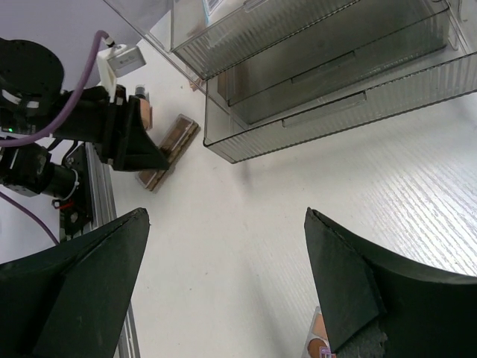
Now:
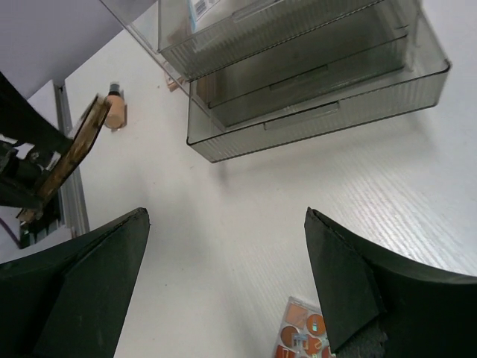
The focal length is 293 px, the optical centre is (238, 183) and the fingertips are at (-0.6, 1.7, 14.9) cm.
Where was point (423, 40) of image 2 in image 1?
[469, 12]
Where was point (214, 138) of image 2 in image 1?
[231, 138]
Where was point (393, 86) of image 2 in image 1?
[430, 69]
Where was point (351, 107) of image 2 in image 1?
[380, 96]
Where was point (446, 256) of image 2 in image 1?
out of view
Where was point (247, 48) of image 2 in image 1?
[264, 40]
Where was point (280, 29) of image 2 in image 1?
[298, 15]
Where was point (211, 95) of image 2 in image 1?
[231, 92]
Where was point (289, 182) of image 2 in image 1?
[315, 181]
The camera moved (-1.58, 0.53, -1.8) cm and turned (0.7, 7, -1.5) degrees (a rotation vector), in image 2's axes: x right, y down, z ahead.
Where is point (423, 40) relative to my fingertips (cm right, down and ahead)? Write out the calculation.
Match in image 1: (469, 12)
Lens distortion: small
With the camera's turn undone = (469, 12) rotated by (-0.7, -7, 1.5) degrees = (418, 36)
Parallax in x = 418 − 423 = -5 px, too small to triangulate
Depth ≈ 26.2 cm
Right of the camera ≈ 16.8 cm
Down from the camera ≈ -13.0 cm
From the fingertips = (right, down, depth) − fingertips = (16.8, -13.0, 26.2) − (-0.6, 1.7, 14.9) = (17.4, -14.7, 11.3) cm
Would the fingertips close on that exact spot? no
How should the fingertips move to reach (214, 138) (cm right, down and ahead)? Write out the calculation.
Match in image 1: (231, 138)
Lens distortion: small
With the camera's turn undone = (231, 138) rotated by (-0.7, -7, 1.5) degrees = (196, 141)
Parallax in x = 196 − 214 = -18 px
Pixels from centre = 196 − 238 = -42 px
Depth = (focal length × move right − pixels from centre × move ahead) / parallax = (293 × (-1.58) − (-42) × (-1.8)) / (-18) = (-462.94 − 75.6) / (-18) = -538.54 / (-18) = 29.9 cm
Right of the camera = (x − centre x) × depth / focal length = (214 − 238) × 29.9 / 293 = -2.4 cm
Down from the camera = (y − centre y) × depth / focal length = (138 − 183) × 29.9 / 293 = -4.6 cm
From the fingertips = (right, down, depth) − fingertips = (-2.4, -4.6, 29.9) − (-0.6, 1.7, 14.9) = (-1.8, -6.3, 15.0) cm
Would the fingertips close on that exact spot? no
